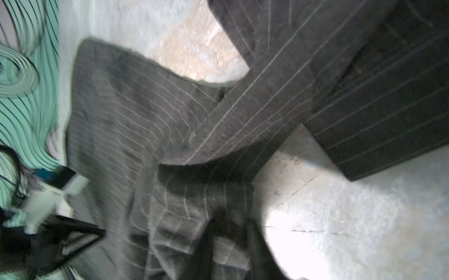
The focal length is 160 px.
How far forward must the end effector still travel before its fingertips draw even with the fabric at (144, 153)?
[a] 2 in
[b] 3 in
[c] 5 in
[d] 1 in
-> [c] 5 in
What lateral offset separates the fabric at (144, 153) from the gripper's fingertips?
[a] left by 5 in
[b] right by 5 in
-> [a] left by 5 in
